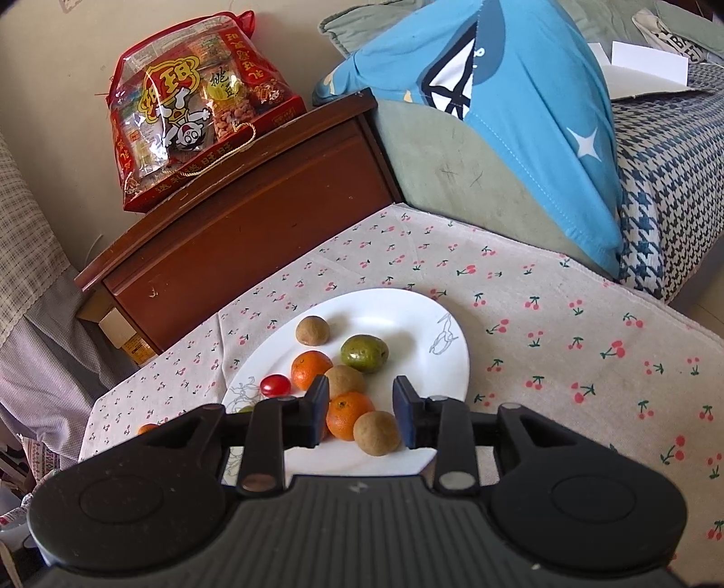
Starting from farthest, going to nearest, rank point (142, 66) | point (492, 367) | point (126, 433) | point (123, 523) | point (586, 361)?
point (142, 66)
point (126, 433)
point (492, 367)
point (586, 361)
point (123, 523)

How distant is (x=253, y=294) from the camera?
42.9 centimetres

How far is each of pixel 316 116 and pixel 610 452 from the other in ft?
1.413

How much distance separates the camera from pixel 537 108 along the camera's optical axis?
0.166m

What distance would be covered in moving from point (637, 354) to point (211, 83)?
673 mm

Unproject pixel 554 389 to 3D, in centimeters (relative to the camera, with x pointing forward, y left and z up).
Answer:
(16.9, -11.5, -5.0)

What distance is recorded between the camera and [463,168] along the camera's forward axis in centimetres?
29.0

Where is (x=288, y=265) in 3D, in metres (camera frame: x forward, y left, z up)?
(0.454, 0.095, 0.053)

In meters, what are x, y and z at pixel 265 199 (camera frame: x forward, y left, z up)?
(0.418, 0.121, 0.137)

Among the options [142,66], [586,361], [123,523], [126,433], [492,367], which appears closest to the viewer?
[123,523]

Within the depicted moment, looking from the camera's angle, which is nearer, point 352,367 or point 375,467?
point 375,467

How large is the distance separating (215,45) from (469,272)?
1.930ft

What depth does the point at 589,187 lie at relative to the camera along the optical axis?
17.6 cm

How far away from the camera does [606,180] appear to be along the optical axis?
17.6cm

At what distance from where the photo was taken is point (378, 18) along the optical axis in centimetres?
50.6

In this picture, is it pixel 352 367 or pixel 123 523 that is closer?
pixel 123 523

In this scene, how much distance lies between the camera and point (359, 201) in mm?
461

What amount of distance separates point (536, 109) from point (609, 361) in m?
0.164

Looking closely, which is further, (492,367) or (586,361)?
(492,367)

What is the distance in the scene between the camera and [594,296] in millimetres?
196

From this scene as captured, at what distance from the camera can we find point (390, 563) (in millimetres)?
38

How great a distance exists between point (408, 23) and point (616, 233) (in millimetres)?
246

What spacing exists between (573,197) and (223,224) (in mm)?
397
